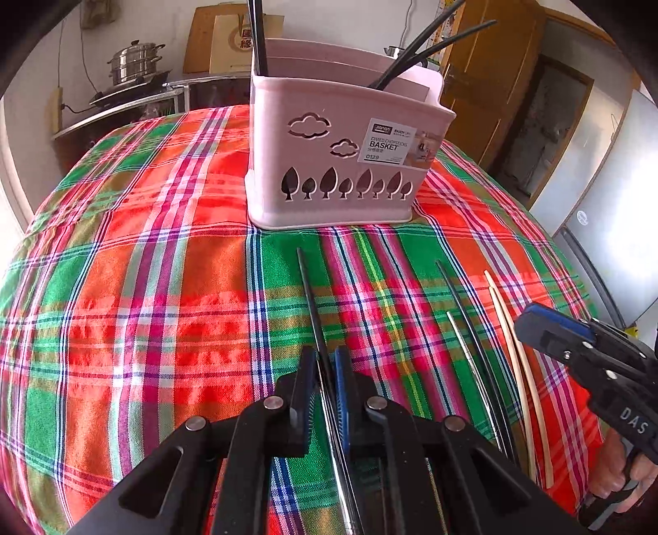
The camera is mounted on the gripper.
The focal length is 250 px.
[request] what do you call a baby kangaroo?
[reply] a joey
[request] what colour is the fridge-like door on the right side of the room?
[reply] silvery grey
[request] what depth is the black chopstick located at 311,301 at
In inches, please. Round it.
[reply] It's 6 inches away.
[request] depth from camera for the metal chopstick located at 470,362
In inches, please. Round it.
[reply] The depth is 6 inches.
[request] How far is the point at 337,441 from where the picture was taken? In inches, please. Round it.
[reply] Maybe 4 inches.
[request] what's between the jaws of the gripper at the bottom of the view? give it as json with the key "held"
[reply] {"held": "a black and silver chopstick"}
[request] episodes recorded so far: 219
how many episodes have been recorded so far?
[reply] 219 episodes have been recorded so far.
[request] Check the photo: how much farther is the point at 210,175 than the point at 175,247? In inches, please. Round it.
[reply] That's about 2 inches.
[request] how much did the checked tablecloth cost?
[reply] i can't tell what the tablecloth cost from a photo.
